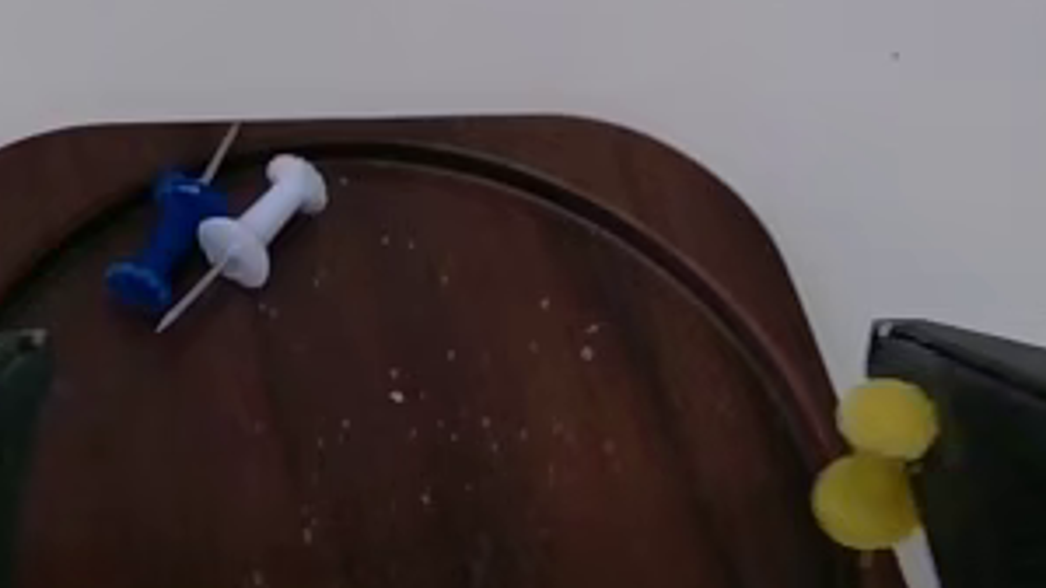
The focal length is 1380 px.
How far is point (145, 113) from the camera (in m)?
0.160
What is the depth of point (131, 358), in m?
0.142
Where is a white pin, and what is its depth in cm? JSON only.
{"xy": [236, 246], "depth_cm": 14.7}
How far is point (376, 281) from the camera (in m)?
0.151
